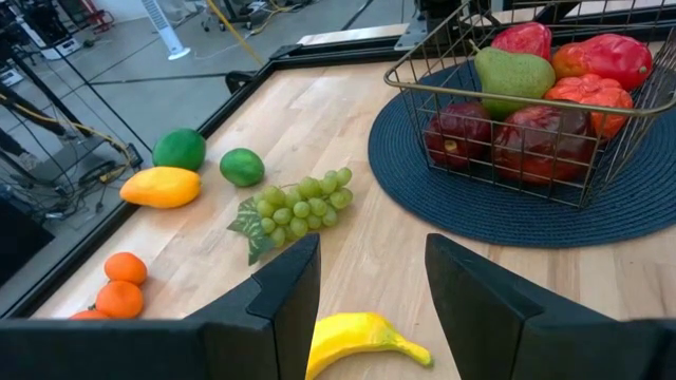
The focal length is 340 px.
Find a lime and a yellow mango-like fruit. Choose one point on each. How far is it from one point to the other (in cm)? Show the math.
Lime: at (243, 168), depth ≈ 45.5 cm
Yellow mango-like fruit: at (163, 188), depth ≈ 46.3 cm
Difference in the image plane ≈ 11.5 cm
Depth difference = 46.3 − 45.5 = 0.8 cm
Distance = √(difference in the image plane² + depth difference²) = √(11.5² + 0.8²) = 11.5 cm
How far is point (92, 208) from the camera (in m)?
2.214
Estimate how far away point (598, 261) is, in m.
0.277
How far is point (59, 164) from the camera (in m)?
2.647
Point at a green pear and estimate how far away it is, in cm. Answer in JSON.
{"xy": [518, 74], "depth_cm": 30.6}
